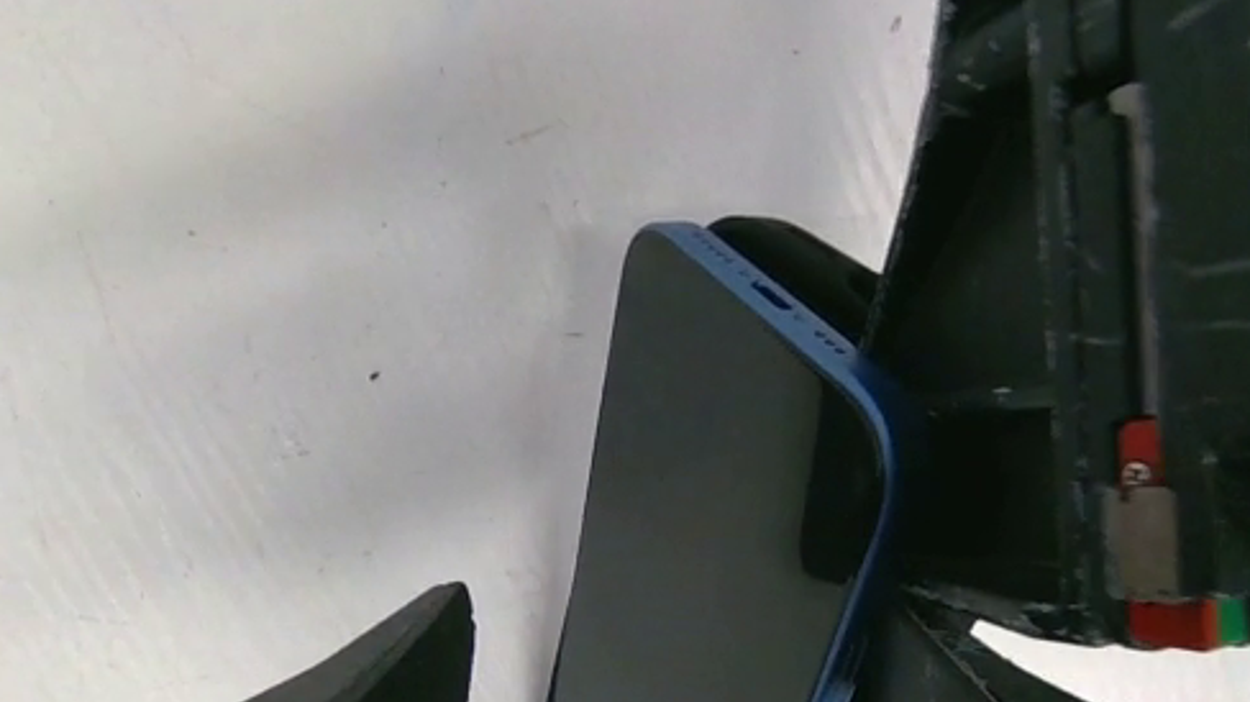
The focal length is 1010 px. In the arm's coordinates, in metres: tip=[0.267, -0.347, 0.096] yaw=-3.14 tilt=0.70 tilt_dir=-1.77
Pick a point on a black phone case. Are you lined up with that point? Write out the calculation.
Black phone case: pixel (823, 277)
Spot straight below the gripper: (646, 564)
Offset right in the image ≈ 0.025 m
Offset up in the image ≈ 0.048 m
Image right, in the arm's axes = (cos(yaw), sin(yaw)) = (cos(-3.14), sin(-3.14)) = (-1.000, -0.002)
Image up, in the arm's axes = (-sin(yaw), cos(yaw)) = (0.002, -1.000)
Move = offset right × image right + offset up × image up = 0.025 × (-1.000, -0.002) + 0.048 × (0.002, -1.000) = (-0.025, -0.048) m
Target = tip + move = (0.267, -0.347) + (-0.025, -0.048) = (0.242, -0.395) m
Length of the move = √((-0.025)² + (-0.048)²) = 0.054 m
Lined up (within 0.02 m)? 0.054 ≥ 0.02, so no
